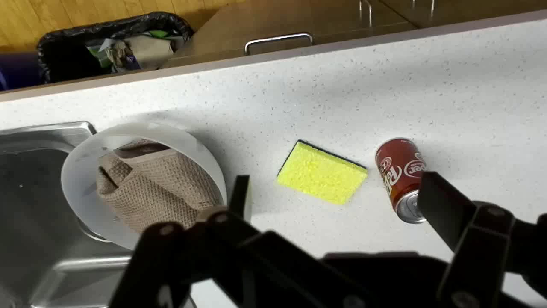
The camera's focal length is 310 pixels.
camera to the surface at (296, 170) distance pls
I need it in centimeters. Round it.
It's 45 centimeters away.
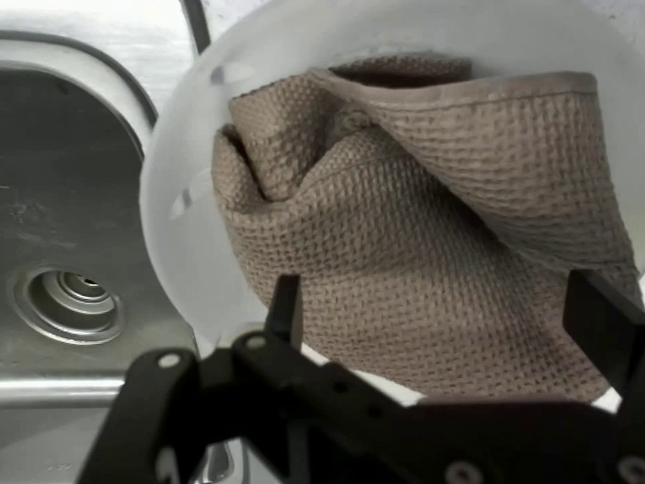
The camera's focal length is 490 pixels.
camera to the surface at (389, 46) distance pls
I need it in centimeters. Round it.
It's 21 centimeters away.
